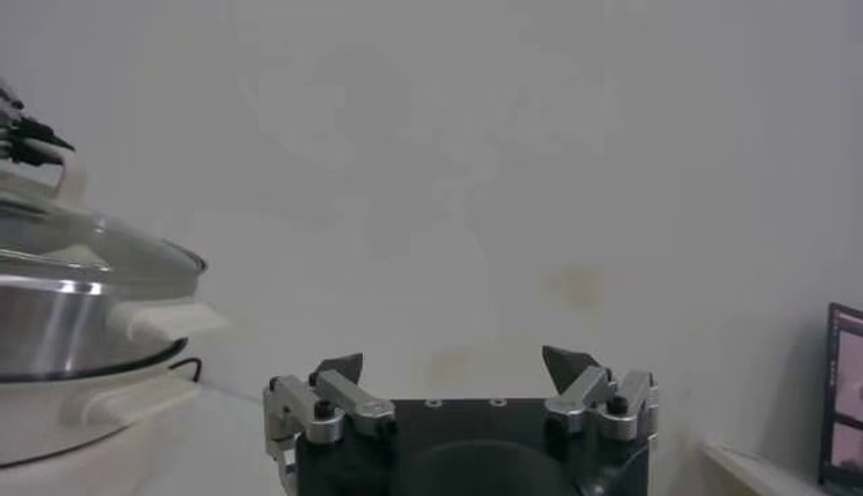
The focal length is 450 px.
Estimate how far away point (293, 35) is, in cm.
62.5
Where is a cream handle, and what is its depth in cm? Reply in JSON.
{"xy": [163, 321], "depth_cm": 30.7}
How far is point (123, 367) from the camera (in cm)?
30.9
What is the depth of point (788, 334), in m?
0.65
